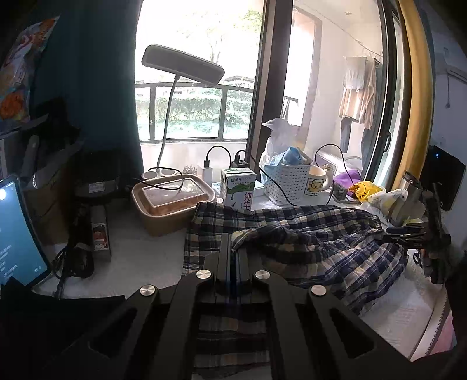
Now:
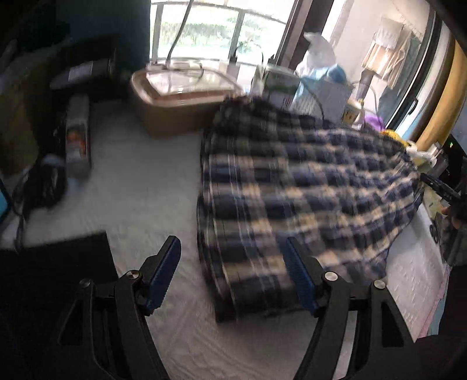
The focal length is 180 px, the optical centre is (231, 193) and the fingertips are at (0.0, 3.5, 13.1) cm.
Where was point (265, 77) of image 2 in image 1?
[226, 182]
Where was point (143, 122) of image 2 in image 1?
[144, 222]
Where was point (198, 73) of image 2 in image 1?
[179, 182]
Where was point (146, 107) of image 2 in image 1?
[144, 217]
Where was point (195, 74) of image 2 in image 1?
[177, 184]
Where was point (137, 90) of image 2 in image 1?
[137, 202]
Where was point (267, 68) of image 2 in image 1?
[227, 173]
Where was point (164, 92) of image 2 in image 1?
[155, 205]
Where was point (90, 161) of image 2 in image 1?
[110, 251]
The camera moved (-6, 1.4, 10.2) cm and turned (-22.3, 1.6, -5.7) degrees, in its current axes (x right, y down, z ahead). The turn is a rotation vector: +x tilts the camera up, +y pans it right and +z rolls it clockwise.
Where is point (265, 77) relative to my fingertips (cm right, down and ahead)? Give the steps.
Match in image 1: (226, 182)
Lens distortion: too large to triangulate
Depth ≈ 22.3 cm
Right of the camera ≈ 5.0 cm
Down from the camera ≈ -17.2 cm
From the fingertips = (right, down, depth) − fingertips = (5.0, -17.2, 22.3) − (0.0, 3.5, 13.1) = (5.0, -20.7, 9.2) cm
Between the fingers? no
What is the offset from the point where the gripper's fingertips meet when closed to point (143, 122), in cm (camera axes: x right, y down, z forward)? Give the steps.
Match in image 1: (144, 222)
Lens distortion: too large to triangulate
Depth ≈ 21.4 cm
Right of the camera ≈ -12.2 cm
Down from the camera ≈ -9.8 cm
From the fingertips = (right, down, depth) − fingertips = (-12.2, -9.8, 21.4) − (0.0, 3.5, 13.1) = (-12.2, -13.3, 8.3) cm
Between the fingers? no
